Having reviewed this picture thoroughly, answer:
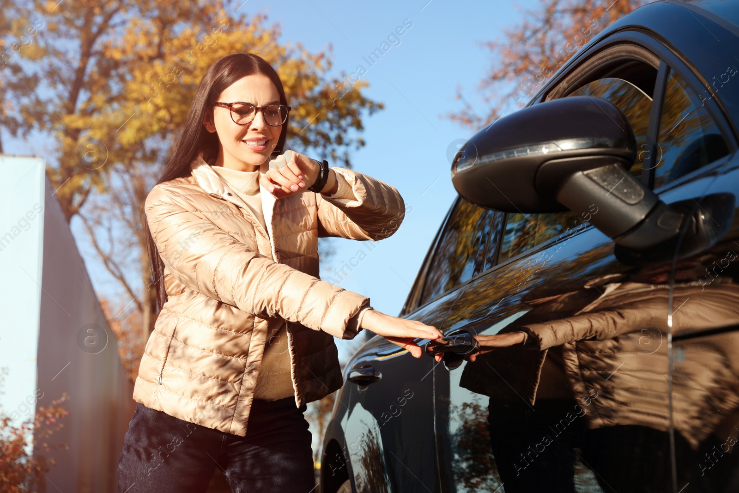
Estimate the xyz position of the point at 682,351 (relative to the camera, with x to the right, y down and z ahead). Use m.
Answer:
(0.44, 0.15, 0.96)

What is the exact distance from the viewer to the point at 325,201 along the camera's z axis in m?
2.32

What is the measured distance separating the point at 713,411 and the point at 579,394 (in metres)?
0.28

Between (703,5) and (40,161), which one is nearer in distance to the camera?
(703,5)

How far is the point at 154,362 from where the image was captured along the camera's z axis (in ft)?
6.49

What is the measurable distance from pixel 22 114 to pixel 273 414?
10.7m

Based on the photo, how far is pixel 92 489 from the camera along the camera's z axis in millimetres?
9992

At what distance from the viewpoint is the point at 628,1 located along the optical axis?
10430 mm

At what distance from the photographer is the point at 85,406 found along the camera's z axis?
9.01 metres

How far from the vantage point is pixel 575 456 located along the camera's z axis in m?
1.16

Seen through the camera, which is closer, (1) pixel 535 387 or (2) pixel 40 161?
(1) pixel 535 387

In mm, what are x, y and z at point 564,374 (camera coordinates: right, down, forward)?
(348, 229, 1211)

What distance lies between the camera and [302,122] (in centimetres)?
1098

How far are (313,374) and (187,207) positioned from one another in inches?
24.9

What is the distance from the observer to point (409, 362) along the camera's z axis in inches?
79.3

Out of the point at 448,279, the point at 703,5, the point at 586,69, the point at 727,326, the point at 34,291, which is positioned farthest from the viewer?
the point at 34,291

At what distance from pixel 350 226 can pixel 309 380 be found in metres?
0.56

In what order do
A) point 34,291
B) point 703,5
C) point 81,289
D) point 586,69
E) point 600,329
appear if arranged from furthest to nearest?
point 81,289
point 34,291
point 586,69
point 703,5
point 600,329

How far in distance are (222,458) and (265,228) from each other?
0.71 meters

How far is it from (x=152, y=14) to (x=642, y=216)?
1107 cm

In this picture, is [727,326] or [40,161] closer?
[727,326]

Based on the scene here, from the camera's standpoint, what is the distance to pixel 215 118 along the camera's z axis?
226 cm

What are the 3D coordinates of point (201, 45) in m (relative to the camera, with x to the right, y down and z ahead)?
(-2.61, -3.13, 10.51)
